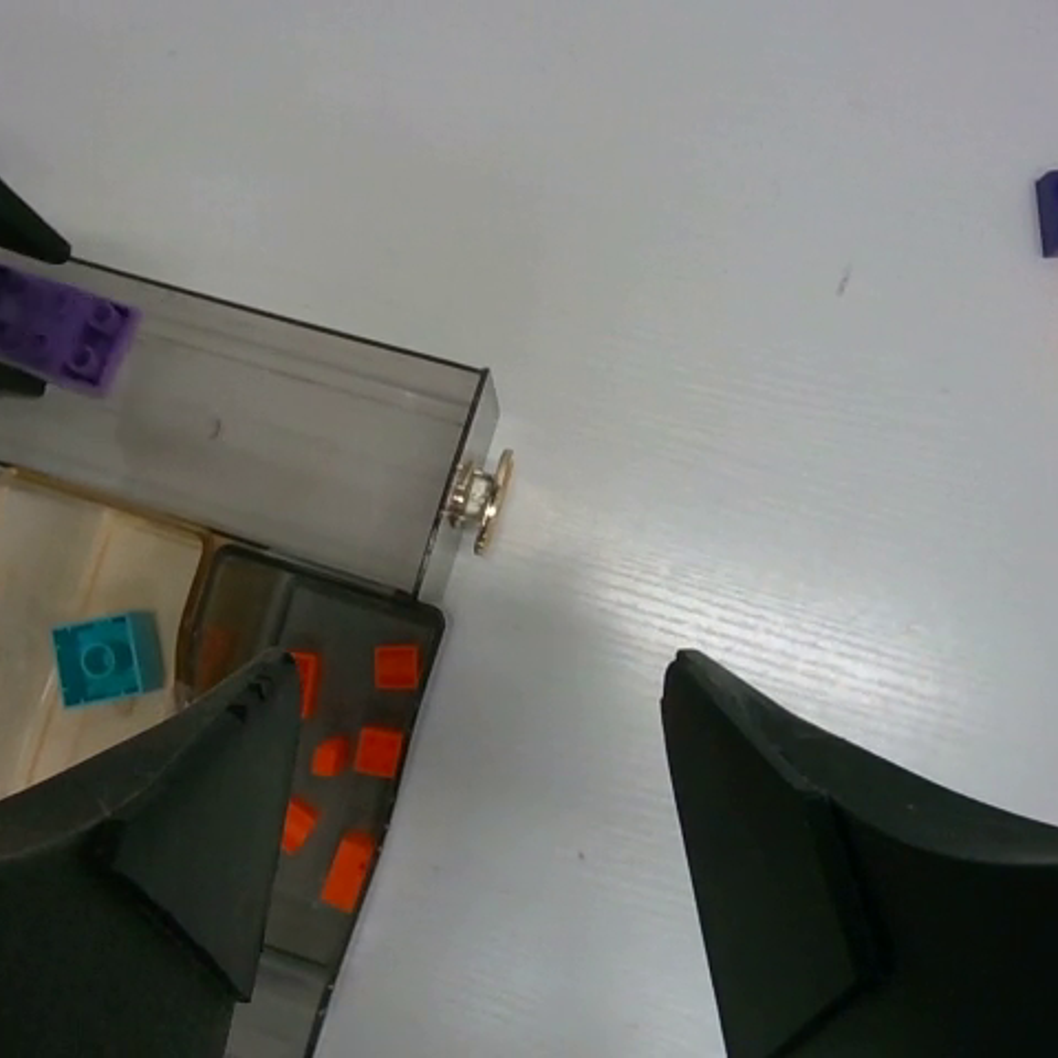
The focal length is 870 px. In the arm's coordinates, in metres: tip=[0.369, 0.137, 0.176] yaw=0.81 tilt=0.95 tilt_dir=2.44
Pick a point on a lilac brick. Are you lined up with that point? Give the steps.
Lilac brick: at (62, 331)
Going straight down, the gripper lands at: (523, 644)
Error right in the picture ≈ -0.140 m
Error up in the picture ≈ 0.101 m
Picture right, in the arm's axes = (cos(yaw), sin(yaw)) = (cos(0.81), sin(0.81)) = (0.689, 0.724)
Picture up, in the arm's axes = (-sin(yaw), cos(yaw)) = (-0.724, 0.689)
Move = error right × picture right + error up × picture up = -0.140 × (0.689, 0.724) + 0.101 × (-0.724, 0.689) = (-0.170, -0.032) m
New position = tip + move = (0.369, 0.137) + (-0.170, -0.032) = (0.199, 0.105) m
Distance to move = √((-0.170)² + (-0.032)²) = 0.173 m
Lined up (within 0.02 m)? 0.173 ≥ 0.02, so no
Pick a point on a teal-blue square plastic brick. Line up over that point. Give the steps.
Teal-blue square plastic brick: at (111, 655)
Going straight down, the gripper lands at: (523, 644)
Error right in the picture ≈ -0.154 m
Error up in the picture ≈ -0.003 m
Picture right, in the arm's axes = (cos(yaw), sin(yaw)) = (cos(0.81), sin(0.81)) = (0.689, 0.724)
Picture up, in the arm's axes = (-sin(yaw), cos(yaw)) = (-0.724, 0.689)
Move = error right × picture right + error up × picture up = -0.154 × (0.689, 0.724) + (-0.003) × (-0.724, 0.689) = (-0.104, -0.114) m
New position = tip + move = (0.369, 0.137) + (-0.104, -0.114) = (0.265, 0.023) m
Distance to move = √((-0.104)² + (-0.114)²) = 0.154 m
Lined up to begin with (within 0.02 m)? 0.154 ≥ 0.02, so no
